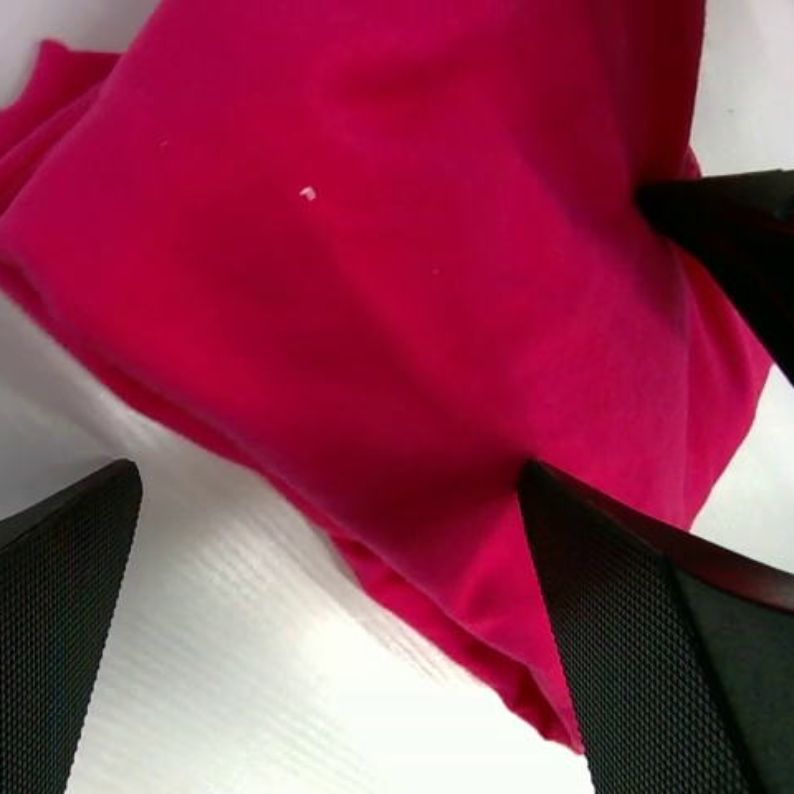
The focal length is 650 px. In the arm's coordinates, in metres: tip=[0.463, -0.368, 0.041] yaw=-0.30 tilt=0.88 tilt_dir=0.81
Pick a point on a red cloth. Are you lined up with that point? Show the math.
Red cloth: pixel (336, 232)
Where the gripper would land if lowered straight down: (326, 480)
Error right in the image ≈ -0.009 m
Error up in the image ≈ 0.053 m
Image right, in the arm's axes = (cos(yaw), sin(yaw)) = (cos(-0.30), sin(-0.30)) = (0.955, -0.296)
Image up, in the arm's axes = (-sin(yaw), cos(yaw)) = (0.296, 0.955)
Move = error right * image right + error up * image up = -0.009 * (0.955, -0.296) + 0.053 * (0.296, 0.955) = (0.007, 0.053) m
Target = tip + move = (0.463, -0.368) + (0.007, 0.053) = (0.470, -0.315) m
Distance to move = sqrt(0.007^2 + 0.053^2) = 0.053 m
Lined up (within 0.02 m)? 0.053 >= 0.02, so no
